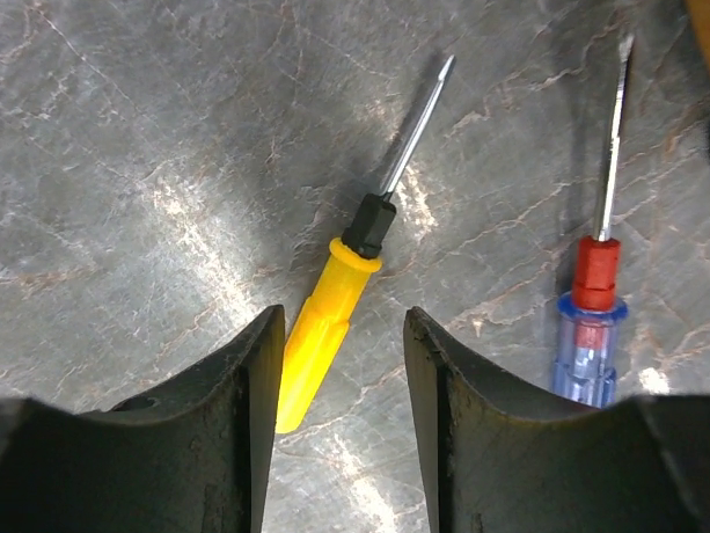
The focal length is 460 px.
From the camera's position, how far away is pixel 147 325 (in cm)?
17.0

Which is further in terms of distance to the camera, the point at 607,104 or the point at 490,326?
the point at 490,326

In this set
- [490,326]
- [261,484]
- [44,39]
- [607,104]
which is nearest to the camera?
[261,484]

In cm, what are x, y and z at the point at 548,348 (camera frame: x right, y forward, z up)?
(8.1, 19.0, -3.4)

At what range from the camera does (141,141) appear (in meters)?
0.147

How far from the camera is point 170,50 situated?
138 millimetres

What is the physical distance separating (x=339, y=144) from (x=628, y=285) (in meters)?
0.128

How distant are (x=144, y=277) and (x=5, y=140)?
61mm

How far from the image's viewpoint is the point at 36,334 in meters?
0.168

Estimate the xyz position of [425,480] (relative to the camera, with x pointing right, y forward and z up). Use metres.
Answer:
(0.019, 0.119, -0.056)

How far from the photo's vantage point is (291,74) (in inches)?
5.65

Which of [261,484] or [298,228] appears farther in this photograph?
[298,228]

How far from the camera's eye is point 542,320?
0.185m

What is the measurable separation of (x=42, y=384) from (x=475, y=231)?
17.8 cm

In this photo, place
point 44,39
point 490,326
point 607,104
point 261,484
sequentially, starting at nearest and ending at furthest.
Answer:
1. point 261,484
2. point 44,39
3. point 607,104
4. point 490,326

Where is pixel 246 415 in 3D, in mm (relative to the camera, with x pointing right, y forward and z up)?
(-23, 94, -31)

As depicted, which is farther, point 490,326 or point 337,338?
point 490,326

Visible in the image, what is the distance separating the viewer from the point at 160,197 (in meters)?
0.154

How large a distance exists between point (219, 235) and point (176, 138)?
0.035m

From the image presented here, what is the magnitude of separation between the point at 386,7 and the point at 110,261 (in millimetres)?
126

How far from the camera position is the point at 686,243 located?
7.01 inches

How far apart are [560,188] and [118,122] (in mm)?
153

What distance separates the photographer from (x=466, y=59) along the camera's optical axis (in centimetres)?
14.6
